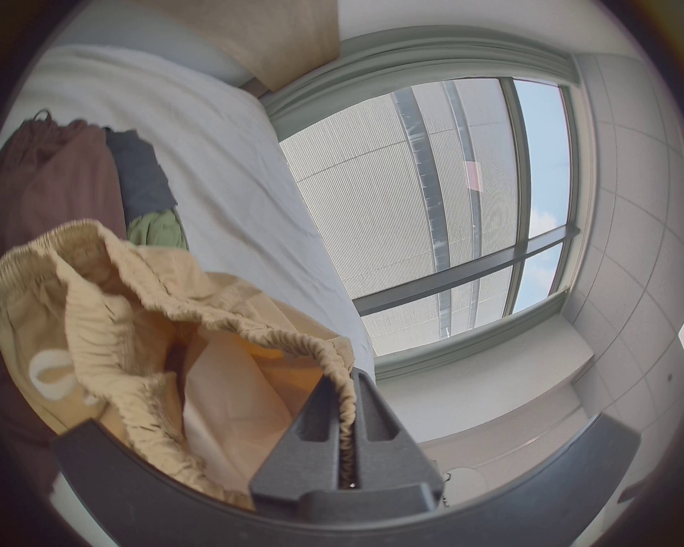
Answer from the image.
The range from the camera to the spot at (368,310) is 150.6 centimeters.
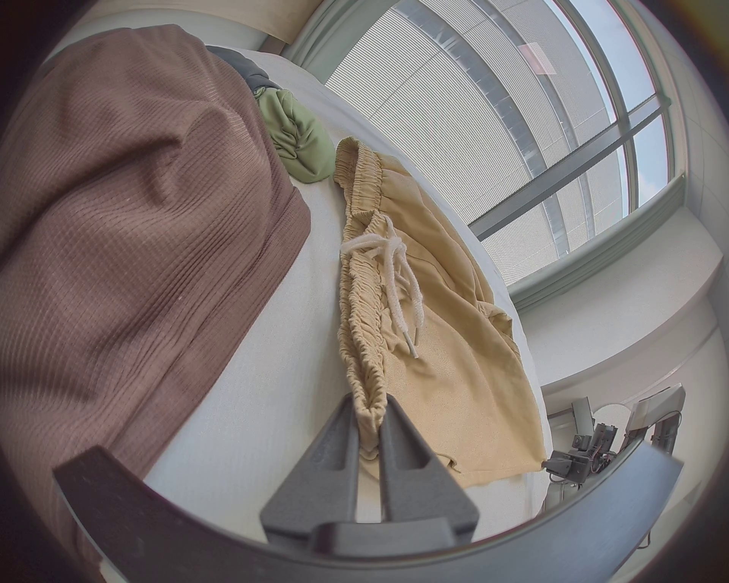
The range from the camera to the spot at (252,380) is 7.9 centimeters.
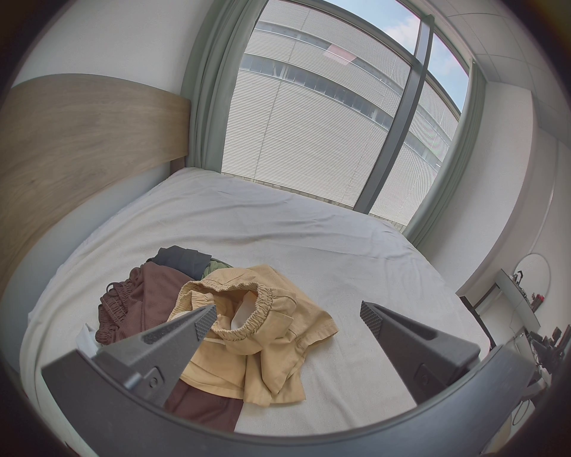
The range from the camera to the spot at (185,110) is 72.7 centimeters.
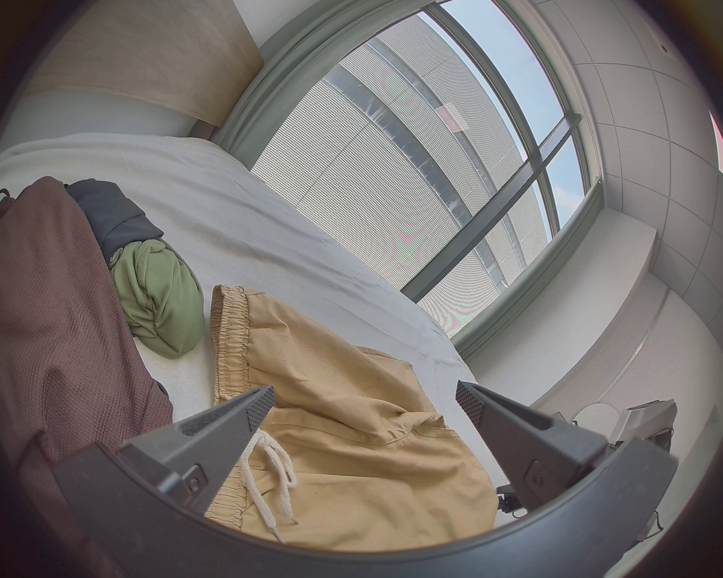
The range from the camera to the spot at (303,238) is 65.5 centimeters.
